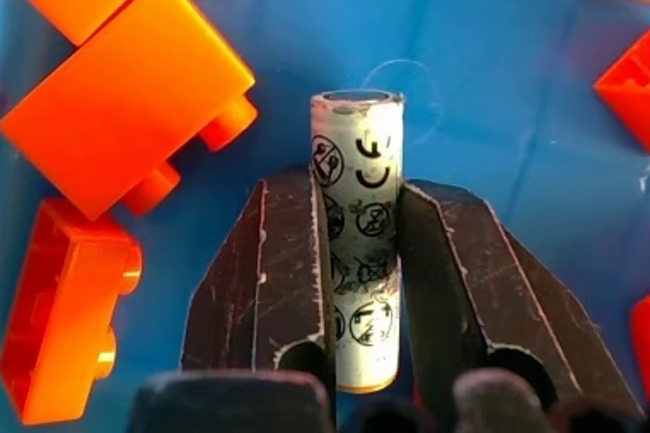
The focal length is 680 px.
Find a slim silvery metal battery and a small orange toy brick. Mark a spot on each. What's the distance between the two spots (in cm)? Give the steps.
Slim silvery metal battery: pixel (357, 125), depth ≈ 10.9 cm
Small orange toy brick: pixel (84, 261), depth ≈ 10.4 cm
Offset in the image plane ≈ 4.8 cm
Depth offset = 10.9 - 10.4 = 0.5 cm
Straight-line distance = √(offset in the image plane² + depth offset²) = √(4.8² + 0.5²) = 4.8 cm
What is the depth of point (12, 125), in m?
0.100
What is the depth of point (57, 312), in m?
0.106
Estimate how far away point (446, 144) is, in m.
0.123
